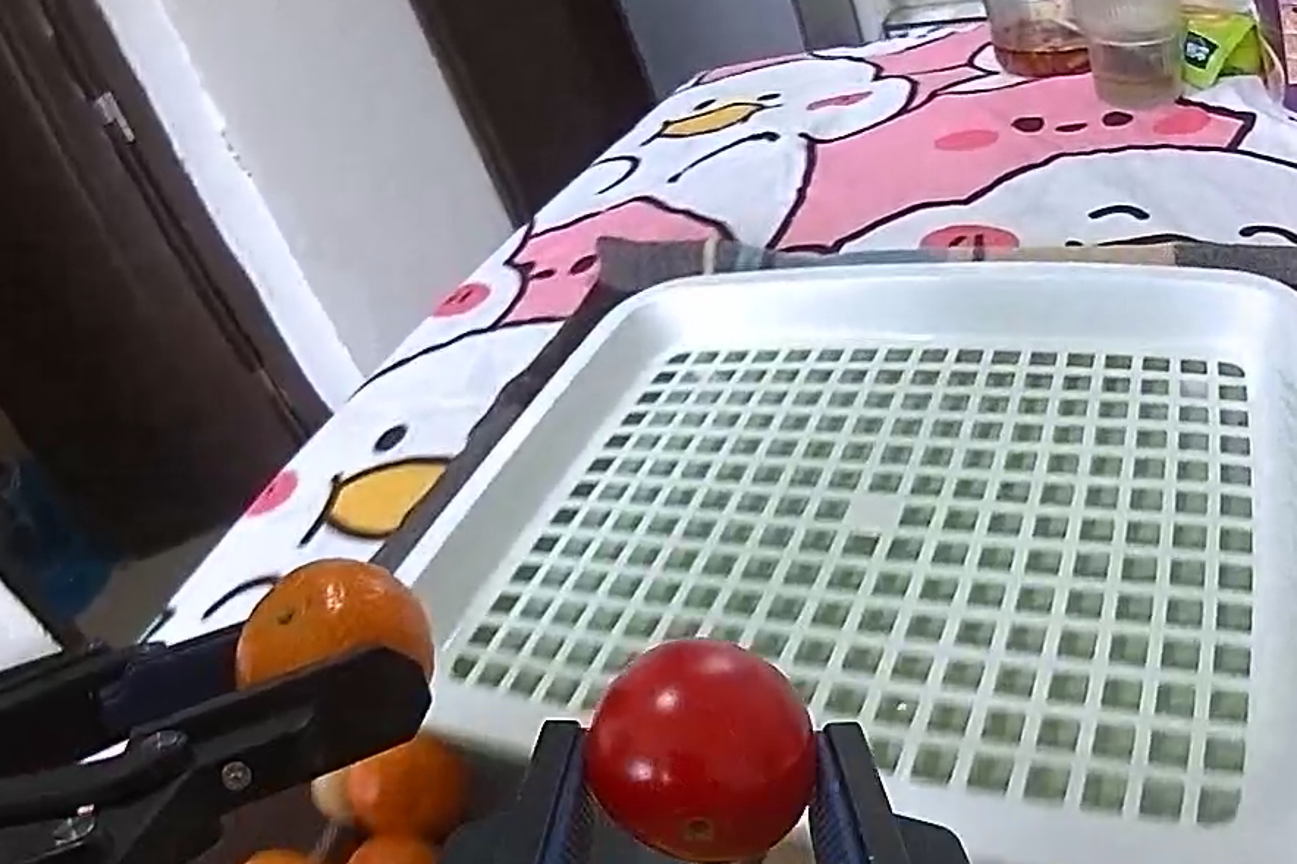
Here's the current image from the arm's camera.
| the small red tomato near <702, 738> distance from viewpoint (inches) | 4.2 |
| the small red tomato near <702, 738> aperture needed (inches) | 1.1 |
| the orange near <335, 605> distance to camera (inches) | 6.2 |
